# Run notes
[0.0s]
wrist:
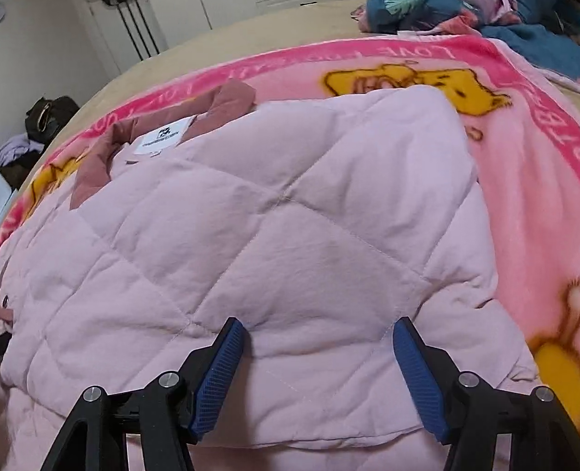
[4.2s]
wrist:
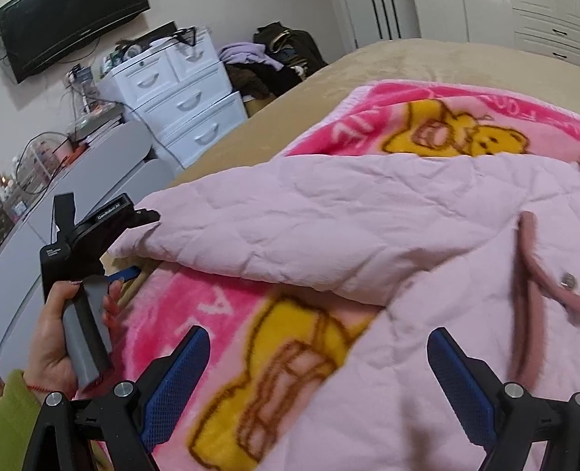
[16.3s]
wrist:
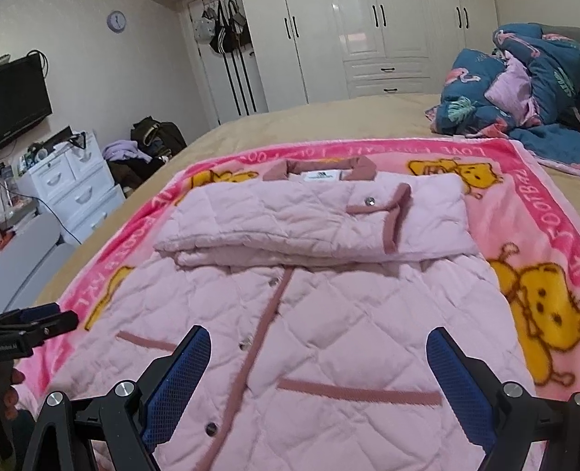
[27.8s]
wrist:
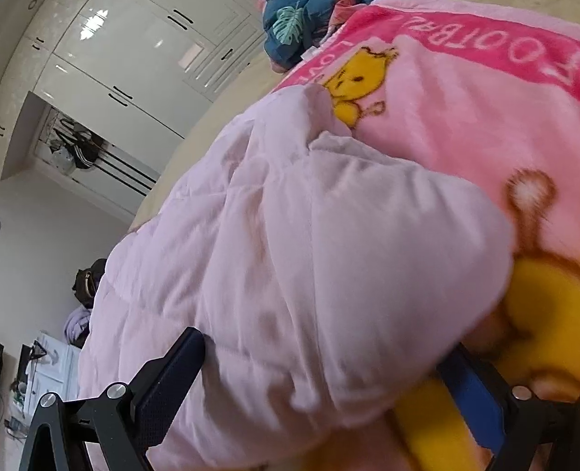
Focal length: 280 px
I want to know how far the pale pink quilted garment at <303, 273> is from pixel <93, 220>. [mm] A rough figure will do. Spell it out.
Three thousand four hundred ninety-eight millimetres.
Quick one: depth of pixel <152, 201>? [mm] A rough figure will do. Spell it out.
One thousand one hundred seventy-two millimetres.
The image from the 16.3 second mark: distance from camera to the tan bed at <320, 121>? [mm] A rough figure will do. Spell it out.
One thousand two hundred seventeen millimetres.
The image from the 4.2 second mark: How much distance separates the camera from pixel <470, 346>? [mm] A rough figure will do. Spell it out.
One hundred forty millimetres.
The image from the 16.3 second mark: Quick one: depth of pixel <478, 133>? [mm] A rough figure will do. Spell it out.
Six hundred ninety-two millimetres.
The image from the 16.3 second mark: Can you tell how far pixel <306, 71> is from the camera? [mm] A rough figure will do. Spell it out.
Two thousand three hundred seventy-seven millimetres.
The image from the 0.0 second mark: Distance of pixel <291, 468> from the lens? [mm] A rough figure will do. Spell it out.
Eighty-two millimetres.
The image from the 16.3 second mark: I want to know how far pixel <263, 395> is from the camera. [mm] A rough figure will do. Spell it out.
Two hundred twenty-seven millimetres.
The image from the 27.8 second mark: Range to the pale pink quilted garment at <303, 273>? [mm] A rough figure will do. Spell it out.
Eighty-six millimetres.
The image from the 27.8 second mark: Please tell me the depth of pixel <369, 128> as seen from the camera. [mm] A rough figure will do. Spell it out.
Two hundred twenty-nine millimetres.
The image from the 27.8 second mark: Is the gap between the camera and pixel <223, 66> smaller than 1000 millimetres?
Nope.
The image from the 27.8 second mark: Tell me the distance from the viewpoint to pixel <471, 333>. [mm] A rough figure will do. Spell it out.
One hundred two millimetres.
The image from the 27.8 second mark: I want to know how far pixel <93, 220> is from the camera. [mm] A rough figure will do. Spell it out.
Two thousand seven hundred seven millimetres.
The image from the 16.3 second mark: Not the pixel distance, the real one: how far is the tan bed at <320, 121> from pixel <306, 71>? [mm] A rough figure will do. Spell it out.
One thousand five hundred sixty-one millimetres.
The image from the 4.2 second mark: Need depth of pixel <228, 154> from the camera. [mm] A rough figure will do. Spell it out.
Five hundred thirty millimetres.
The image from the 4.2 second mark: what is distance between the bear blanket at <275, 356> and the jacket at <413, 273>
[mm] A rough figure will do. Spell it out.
One hundred twenty-five millimetres.
